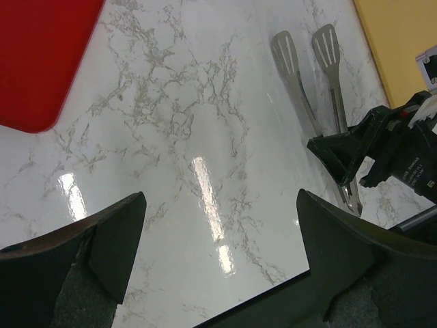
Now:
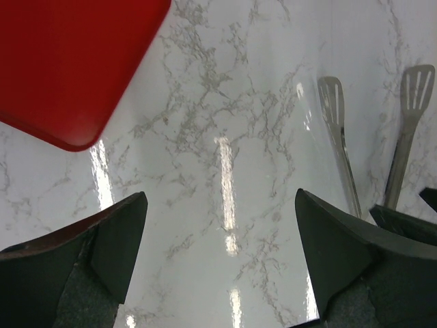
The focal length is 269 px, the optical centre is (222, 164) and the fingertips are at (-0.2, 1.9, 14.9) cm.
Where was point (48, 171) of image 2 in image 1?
[12, 158]
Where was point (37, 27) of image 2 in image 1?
out of view
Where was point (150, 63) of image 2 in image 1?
[96, 46]
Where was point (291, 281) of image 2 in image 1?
[271, 237]
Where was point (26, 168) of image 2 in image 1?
out of view
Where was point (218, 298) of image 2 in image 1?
[202, 265]
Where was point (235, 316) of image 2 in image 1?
[223, 280]
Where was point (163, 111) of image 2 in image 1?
[116, 89]
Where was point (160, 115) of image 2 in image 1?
[114, 93]
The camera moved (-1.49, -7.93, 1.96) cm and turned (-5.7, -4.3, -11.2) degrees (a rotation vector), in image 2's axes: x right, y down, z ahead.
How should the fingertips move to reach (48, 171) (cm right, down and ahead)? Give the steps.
Match in image 1: (12, 158)
Lens distortion: small
Without the rotation = (12, 158) rotated by (5.7, 4.3, 11.2) degrees = (47, 95)
Parallax in y = 95 - 171 = -76 px
Pixels from centre = 95 - 164 = -69 px
Depth = (focal length × move down - pixels from centre × move ahead) / parallax = (269 × (-7.93) - (-69) × 1.96) / (-76) = (-2133.17 - (-135.24)) / (-76) = -1997.93 / (-76) = 26.3 cm
Right of the camera ≈ -17.2 cm
Down from the camera ≈ 0.7 cm
Offset = (right, down, depth) - fingertips = (-17.2, 0.7, 26.3) - (-0.2, 1.9, 14.9) = (-17.0, -1.2, 11.4) cm
If I closed now, would that point be between the fingertips? no
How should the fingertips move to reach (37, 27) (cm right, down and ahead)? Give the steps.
Match in image 1: out of view, so can't triangulate
Estimated depth ≈ 23.3 cm
Right of the camera ≈ -16.2 cm
Down from the camera ≈ -12.1 cm
Offset = (right, down, depth) - fingertips = (-16.2, -12.1, 23.3) - (-0.2, 1.9, 14.9) = (-16.0, -14.0, 8.4) cm
If I closed now, would that point be between the fingertips? no
